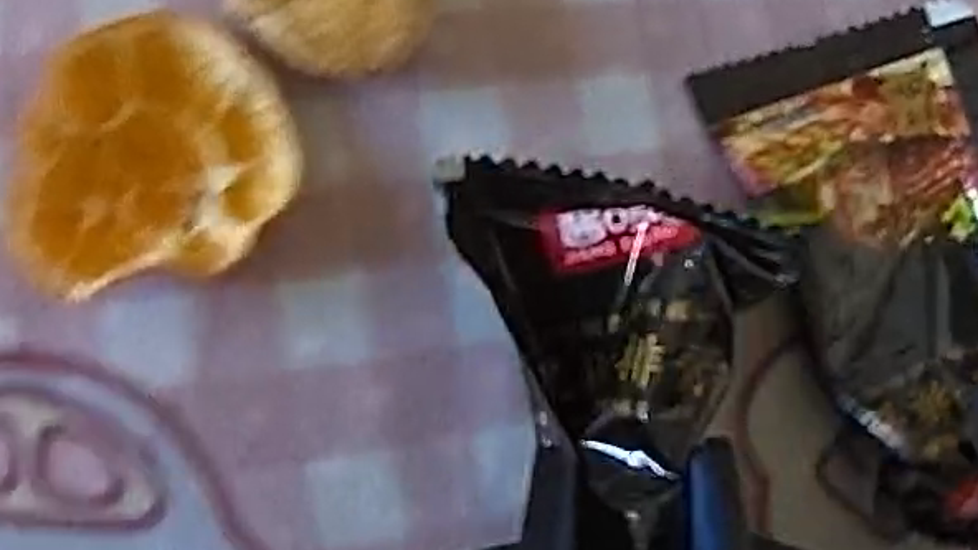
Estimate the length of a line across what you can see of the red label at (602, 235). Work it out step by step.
True size ~ 1.8 cm
Endpoints: (542, 245), (689, 223)
Size in pixels = sqrt((689 - 542)**2 + (245 - 223)**2) = 149 px
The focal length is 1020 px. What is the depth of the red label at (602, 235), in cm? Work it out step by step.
Distance = focal length * true size / size in pixels = 1020 * 1.8 / 149 = 12.3 cm
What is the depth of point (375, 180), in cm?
13.8
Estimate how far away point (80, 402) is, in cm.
11.7
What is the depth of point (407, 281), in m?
0.14
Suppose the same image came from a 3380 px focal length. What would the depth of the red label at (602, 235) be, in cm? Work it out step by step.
Distance = focal length * true size / size in pixels = 3380 * 1.8 / 149 = 40.8 cm
